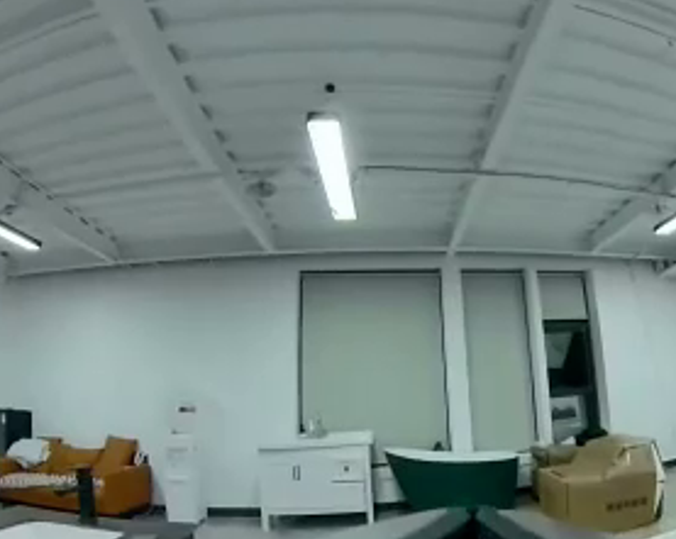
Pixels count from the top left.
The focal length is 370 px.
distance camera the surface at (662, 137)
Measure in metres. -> Around 1.918 metres
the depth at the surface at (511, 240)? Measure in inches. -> Around 141.8 inches
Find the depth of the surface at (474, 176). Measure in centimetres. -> Around 256.6 centimetres
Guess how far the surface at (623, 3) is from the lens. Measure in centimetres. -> Around 122.7 centimetres
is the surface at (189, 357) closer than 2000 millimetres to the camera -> No
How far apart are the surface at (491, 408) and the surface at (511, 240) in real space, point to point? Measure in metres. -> Around 1.810 metres
